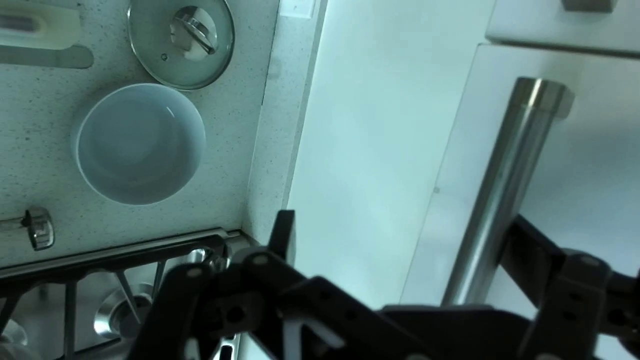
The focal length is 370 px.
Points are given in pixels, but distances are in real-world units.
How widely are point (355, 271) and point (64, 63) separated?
0.511 m

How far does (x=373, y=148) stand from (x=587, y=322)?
0.512 metres

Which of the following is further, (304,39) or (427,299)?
(304,39)

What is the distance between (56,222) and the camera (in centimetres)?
51.5

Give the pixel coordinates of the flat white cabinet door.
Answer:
(589, 175)

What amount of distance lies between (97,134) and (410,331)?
53.3 centimetres

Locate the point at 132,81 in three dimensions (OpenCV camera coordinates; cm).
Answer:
(-27.2, -14.3, 52.5)

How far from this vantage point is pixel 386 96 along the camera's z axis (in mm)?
564

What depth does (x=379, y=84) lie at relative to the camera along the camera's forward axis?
1.870 ft

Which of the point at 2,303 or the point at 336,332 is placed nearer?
the point at 336,332

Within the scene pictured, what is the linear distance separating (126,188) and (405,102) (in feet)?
1.401

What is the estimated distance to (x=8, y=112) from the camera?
0.436 metres

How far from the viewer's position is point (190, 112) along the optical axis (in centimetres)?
54.6

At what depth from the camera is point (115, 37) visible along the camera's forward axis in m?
0.492

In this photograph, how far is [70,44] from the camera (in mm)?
454

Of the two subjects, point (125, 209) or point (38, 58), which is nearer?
point (38, 58)

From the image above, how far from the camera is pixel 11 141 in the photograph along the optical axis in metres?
0.448

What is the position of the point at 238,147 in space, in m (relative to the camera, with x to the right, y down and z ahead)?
(-0.163, -0.065, 0.705)

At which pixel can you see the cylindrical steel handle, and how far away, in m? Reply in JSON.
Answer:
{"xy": [505, 195], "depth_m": 0.137}
